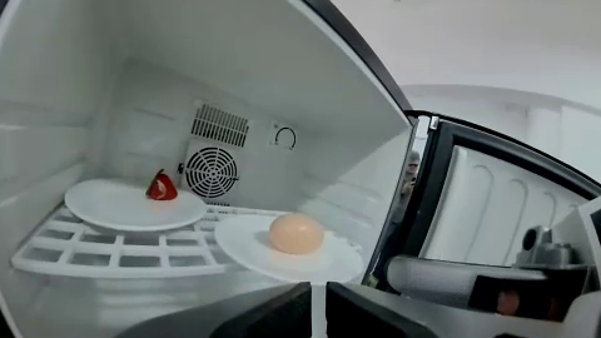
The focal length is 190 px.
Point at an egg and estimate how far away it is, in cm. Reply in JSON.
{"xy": [294, 235], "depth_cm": 16.6}
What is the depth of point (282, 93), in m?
0.232
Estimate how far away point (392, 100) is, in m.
0.196
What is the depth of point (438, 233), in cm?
21.8
